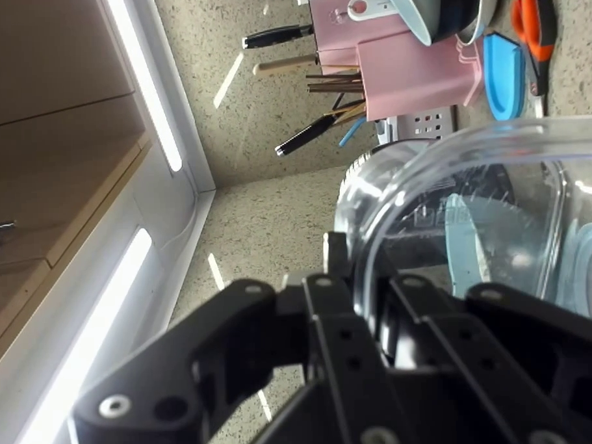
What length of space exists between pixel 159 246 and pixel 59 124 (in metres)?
0.297

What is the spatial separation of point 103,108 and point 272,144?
45.2cm

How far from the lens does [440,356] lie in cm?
9.9

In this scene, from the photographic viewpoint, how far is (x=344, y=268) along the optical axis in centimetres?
14.3

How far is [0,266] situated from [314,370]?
0.554 metres

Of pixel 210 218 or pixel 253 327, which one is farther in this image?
pixel 210 218

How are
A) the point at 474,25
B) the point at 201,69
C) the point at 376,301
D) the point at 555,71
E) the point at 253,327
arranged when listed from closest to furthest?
the point at 253,327 < the point at 376,301 < the point at 555,71 < the point at 474,25 < the point at 201,69

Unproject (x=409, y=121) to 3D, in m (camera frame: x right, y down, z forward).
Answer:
(0.205, -0.182, 0.882)

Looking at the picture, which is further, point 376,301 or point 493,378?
point 376,301

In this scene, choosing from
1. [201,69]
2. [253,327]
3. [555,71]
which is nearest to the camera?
[253,327]

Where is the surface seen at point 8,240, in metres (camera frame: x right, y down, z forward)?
(-0.372, 0.024, 0.595)

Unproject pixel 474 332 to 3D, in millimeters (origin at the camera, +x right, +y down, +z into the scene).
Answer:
(37, 23, 102)

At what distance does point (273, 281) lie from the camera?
0.875 meters

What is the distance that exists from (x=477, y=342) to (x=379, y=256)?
0.181ft

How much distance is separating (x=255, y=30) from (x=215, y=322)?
1.062 meters

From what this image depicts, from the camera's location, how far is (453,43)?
2.296 ft

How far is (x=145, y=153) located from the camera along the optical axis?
33.70 inches

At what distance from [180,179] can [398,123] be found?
1.791 feet

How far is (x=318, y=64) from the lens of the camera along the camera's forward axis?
2.589ft

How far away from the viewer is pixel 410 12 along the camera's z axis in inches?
24.76

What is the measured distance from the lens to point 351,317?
10.6 centimetres

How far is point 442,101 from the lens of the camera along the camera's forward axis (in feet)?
2.453

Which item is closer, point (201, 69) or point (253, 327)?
point (253, 327)
